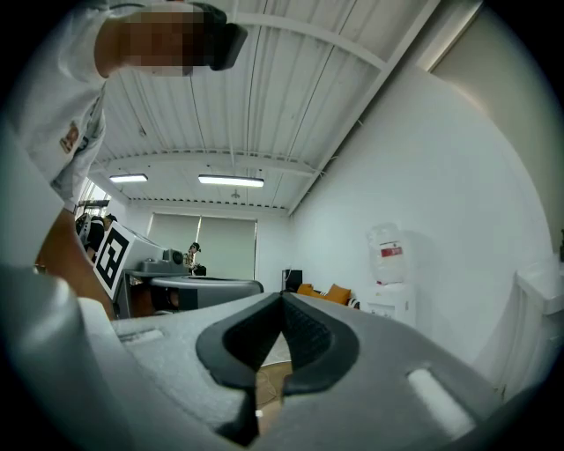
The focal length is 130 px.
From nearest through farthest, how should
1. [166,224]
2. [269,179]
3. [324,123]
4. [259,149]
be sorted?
[324,123], [259,149], [269,179], [166,224]

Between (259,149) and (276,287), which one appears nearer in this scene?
(259,149)

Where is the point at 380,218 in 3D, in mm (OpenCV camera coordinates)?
(977, -84, 1174)

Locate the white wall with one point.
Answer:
[441,175]

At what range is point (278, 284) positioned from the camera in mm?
3528

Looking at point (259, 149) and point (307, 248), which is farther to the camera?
point (307, 248)

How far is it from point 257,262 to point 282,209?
184.2 centimetres

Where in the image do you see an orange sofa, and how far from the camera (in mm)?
[338, 295], 1502 mm

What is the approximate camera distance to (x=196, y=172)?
7.920ft

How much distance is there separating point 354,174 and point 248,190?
2480 millimetres

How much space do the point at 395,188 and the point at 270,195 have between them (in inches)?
115.20

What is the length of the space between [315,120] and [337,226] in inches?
63.33

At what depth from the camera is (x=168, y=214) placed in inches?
133.07

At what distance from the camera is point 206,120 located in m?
1.452

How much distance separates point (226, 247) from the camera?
3.630 m

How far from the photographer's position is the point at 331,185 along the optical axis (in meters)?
2.138

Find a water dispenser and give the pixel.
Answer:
(389, 275)

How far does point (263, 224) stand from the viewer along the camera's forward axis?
4.024 meters

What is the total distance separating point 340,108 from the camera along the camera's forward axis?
1.370 meters

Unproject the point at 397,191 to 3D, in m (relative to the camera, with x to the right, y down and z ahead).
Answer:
(1.037, -0.316, 0.971)
